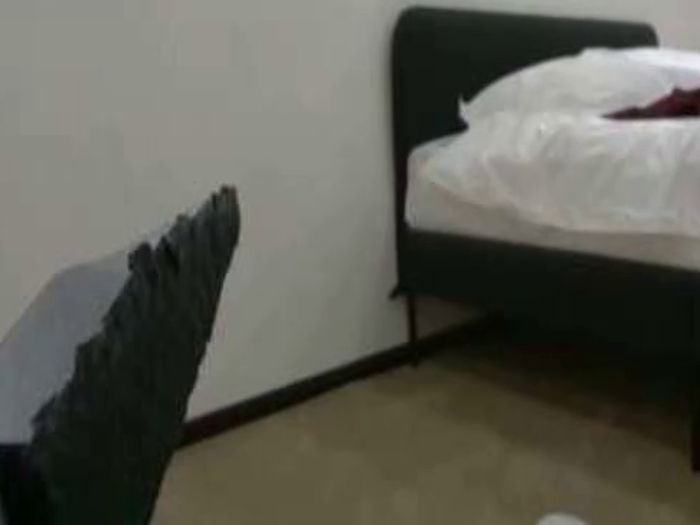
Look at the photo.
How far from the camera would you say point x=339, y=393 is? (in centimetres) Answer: roughly 198.5 cm
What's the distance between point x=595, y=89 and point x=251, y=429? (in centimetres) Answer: roughly 113.1 cm
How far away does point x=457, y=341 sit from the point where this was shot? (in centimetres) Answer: roughly 223.7 cm
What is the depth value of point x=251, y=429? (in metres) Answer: roughly 1.836 m
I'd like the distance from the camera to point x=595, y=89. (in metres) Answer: roughly 1.858 m
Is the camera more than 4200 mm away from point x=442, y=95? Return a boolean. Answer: false
